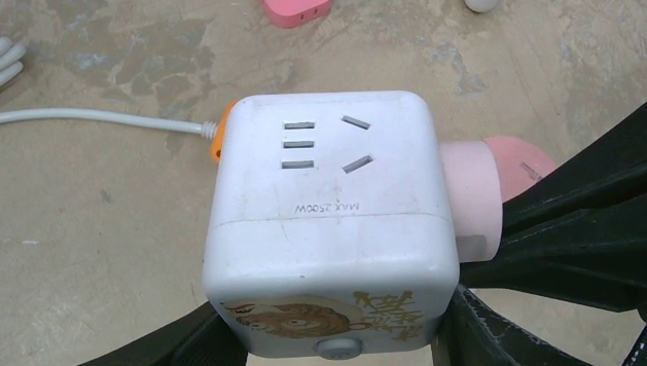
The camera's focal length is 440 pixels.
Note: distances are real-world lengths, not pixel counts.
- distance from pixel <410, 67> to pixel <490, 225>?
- approx. 0.291 metres
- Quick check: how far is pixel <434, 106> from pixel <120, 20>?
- approx. 0.258 metres
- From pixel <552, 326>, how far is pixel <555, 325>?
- approx. 0.003 metres
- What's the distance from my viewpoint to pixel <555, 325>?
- approx. 0.323 metres
